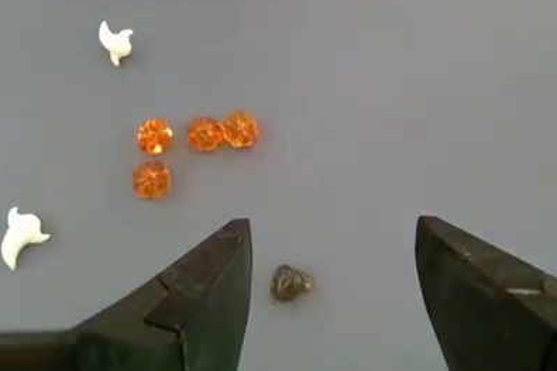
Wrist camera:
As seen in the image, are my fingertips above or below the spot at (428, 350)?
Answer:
above
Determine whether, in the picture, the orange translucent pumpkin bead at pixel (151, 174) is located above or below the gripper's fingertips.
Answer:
above
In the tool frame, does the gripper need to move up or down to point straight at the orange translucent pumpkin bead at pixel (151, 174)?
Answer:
down
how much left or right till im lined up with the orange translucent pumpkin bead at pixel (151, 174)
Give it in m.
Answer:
0.094 left
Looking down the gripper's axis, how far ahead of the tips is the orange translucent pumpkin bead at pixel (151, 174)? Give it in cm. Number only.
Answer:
16.7
